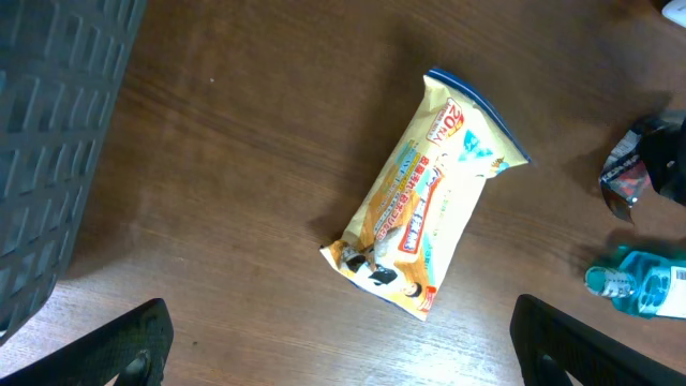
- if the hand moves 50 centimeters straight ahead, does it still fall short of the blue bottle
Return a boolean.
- false
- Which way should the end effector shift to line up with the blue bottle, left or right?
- right
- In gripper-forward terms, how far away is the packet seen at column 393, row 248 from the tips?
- approx. 17.4 centimeters
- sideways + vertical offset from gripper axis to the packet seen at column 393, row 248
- right by 4.2 centimeters / down by 9.9 centimeters
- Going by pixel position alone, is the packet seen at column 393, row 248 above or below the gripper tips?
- above
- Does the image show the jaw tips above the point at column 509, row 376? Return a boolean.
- true
